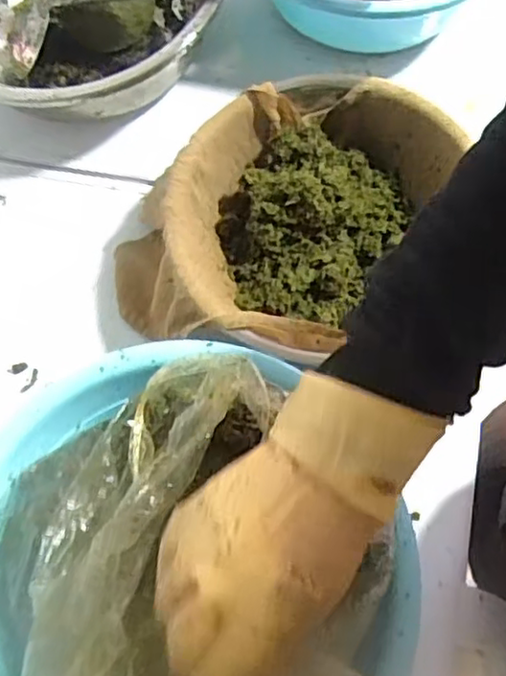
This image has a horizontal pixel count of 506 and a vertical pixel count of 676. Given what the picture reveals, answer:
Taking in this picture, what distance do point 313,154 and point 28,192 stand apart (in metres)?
0.334

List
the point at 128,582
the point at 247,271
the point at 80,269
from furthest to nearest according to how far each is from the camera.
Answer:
the point at 80,269 > the point at 247,271 > the point at 128,582

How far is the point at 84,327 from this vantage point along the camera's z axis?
0.702 m

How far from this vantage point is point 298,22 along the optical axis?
0.768 m

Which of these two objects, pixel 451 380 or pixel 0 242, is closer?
pixel 451 380

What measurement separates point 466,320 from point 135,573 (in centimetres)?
28.6

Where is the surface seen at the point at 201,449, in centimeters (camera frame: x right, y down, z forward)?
(-3.6, 7.8, 48.6)

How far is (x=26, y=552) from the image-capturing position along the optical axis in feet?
1.661

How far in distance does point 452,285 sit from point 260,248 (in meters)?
0.308

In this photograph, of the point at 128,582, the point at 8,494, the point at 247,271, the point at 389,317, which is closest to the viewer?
the point at 389,317

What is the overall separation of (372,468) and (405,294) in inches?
3.75

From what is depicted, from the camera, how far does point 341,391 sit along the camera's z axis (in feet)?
1.185

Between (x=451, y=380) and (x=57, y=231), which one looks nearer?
(x=451, y=380)

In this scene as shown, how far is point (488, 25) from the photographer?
80.1cm

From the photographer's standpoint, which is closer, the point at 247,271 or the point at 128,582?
the point at 128,582

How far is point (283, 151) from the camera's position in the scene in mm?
651

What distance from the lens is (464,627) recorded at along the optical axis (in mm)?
591

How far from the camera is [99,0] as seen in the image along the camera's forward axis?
28.58 inches

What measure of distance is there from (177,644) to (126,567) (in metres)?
0.127

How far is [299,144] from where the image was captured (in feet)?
2.145

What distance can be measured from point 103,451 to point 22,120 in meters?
0.444

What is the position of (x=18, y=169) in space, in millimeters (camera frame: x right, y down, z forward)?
(-268, -195, 772)

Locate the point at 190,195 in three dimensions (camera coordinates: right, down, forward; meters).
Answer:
(-0.058, -0.135, 0.625)
